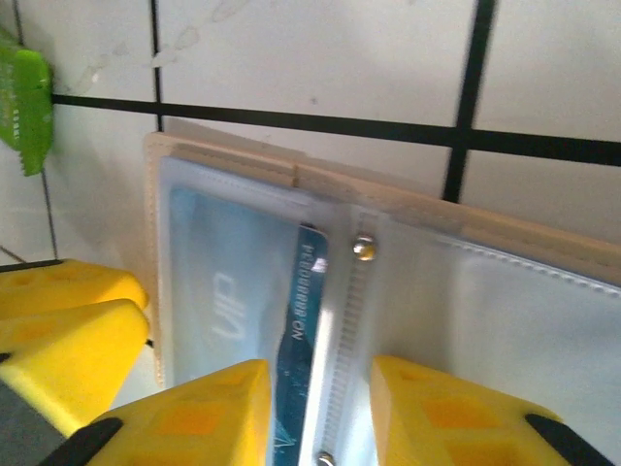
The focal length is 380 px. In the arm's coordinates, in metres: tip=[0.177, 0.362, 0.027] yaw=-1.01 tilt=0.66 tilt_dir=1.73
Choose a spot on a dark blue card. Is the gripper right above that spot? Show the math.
Dark blue card: pixel (299, 311)
Spot straight below the gripper: (340, 360)
Offset right in the picture ≈ -0.012 m
Offset up in the picture ≈ 0.011 m
Picture right, in the arm's axes = (cos(yaw), sin(yaw)) = (cos(-1.01), sin(-1.01)) = (0.532, -0.847)
Picture up, in the arm's axes = (-sin(yaw), cos(yaw)) = (0.847, 0.532)
Move = offset right * picture right + offset up * picture up = -0.012 * (0.532, -0.847) + 0.011 * (0.847, 0.532) = (0.003, 0.016) m
Goal = tip + move = (0.177, 0.362) + (0.003, 0.016) = (0.180, 0.378) m
Distance to move = sqrt(0.003^2 + 0.016^2) = 0.016 m
Lined up (within 0.02 m)? 0.016 < 0.02, so yes
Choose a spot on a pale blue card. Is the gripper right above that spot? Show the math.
Pale blue card: pixel (224, 302)
Spot straight below the gripper: (340, 360)
Offset right in the picture ≈ -0.043 m
Offset up in the picture ≈ 0.007 m
Picture right, in the arm's axes = (cos(yaw), sin(yaw)) = (cos(-1.01), sin(-1.01)) = (0.532, -0.847)
Picture up, in the arm's axes = (-sin(yaw), cos(yaw)) = (0.847, 0.532)
Move = offset right * picture right + offset up * picture up = -0.043 * (0.532, -0.847) + 0.007 * (0.847, 0.532) = (-0.017, 0.040) m
Goal = tip + move = (0.177, 0.362) + (-0.017, 0.040) = (0.160, 0.402) m
Distance to move = sqrt((-0.017)^2 + 0.040^2) = 0.043 m
Lined up (within 0.02 m)? 0.043 >= 0.02, so no
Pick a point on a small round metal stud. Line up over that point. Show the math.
Small round metal stud: pixel (364, 248)
Spot straight below the gripper: (340, 360)
Offset right in the picture ≈ 0.007 m
Offset up in the picture ≈ 0.031 m
Picture right, in the arm's axes = (cos(yaw), sin(yaw)) = (cos(-1.01), sin(-1.01)) = (0.532, -0.847)
Picture up, in the arm's axes = (-sin(yaw), cos(yaw)) = (0.847, 0.532)
Move = offset right * picture right + offset up * picture up = 0.007 * (0.532, -0.847) + 0.031 * (0.847, 0.532) = (0.030, 0.011) m
Goal = tip + move = (0.177, 0.362) + (0.030, 0.011) = (0.207, 0.373) m
Distance to move = sqrt(0.030^2 + 0.011^2) = 0.032 m
Already lined up (within 0.02 m)? 0.032 >= 0.02, so no
